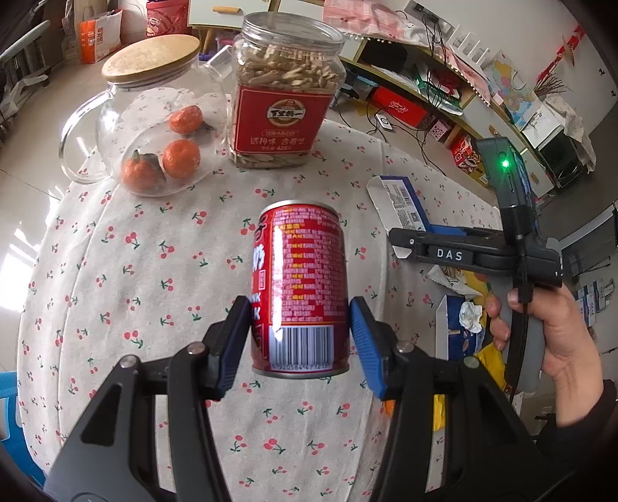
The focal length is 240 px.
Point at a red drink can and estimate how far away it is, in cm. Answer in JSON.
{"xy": [301, 286], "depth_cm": 10.2}
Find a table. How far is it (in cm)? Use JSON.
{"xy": [116, 278], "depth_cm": 15.7}
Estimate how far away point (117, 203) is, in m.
0.181
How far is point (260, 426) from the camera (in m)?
0.145
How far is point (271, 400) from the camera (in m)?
0.157
